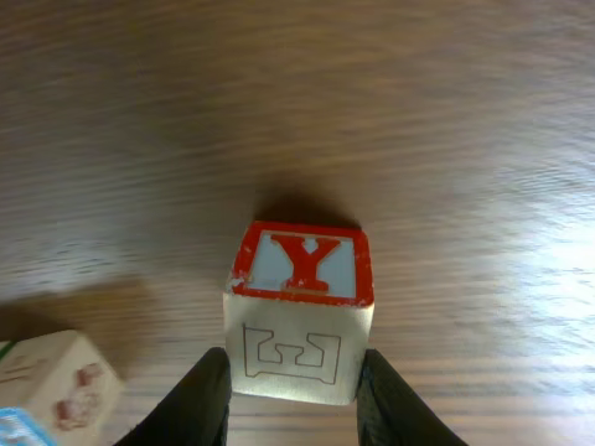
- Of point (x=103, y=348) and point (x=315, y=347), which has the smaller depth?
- point (x=315, y=347)
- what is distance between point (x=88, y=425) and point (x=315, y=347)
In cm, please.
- 8.9 cm
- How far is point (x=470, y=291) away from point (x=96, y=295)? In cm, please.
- 11.1 cm
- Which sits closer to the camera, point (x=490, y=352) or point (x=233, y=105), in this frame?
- point (x=233, y=105)
